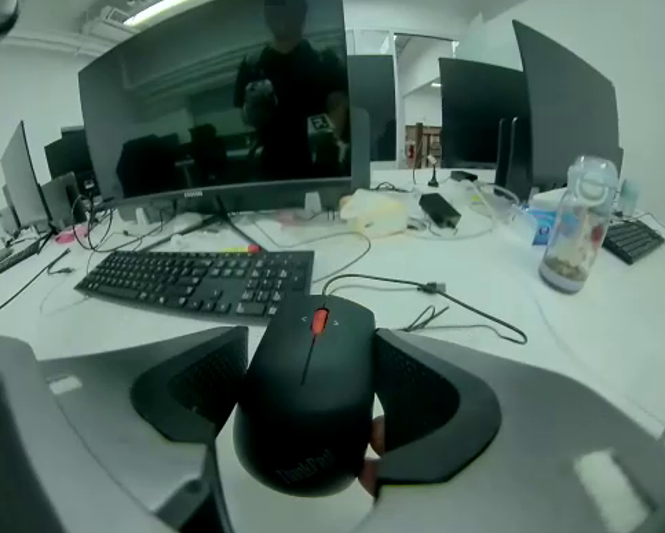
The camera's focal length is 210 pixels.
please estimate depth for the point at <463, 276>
Roughly 286 mm.
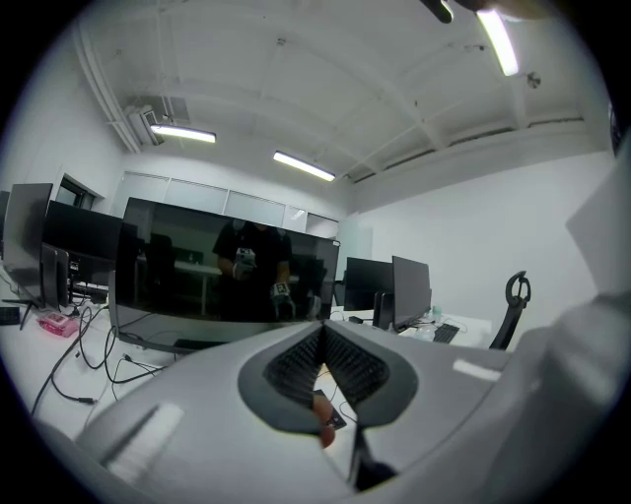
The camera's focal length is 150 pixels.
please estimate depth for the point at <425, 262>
Roughly 2077 mm.
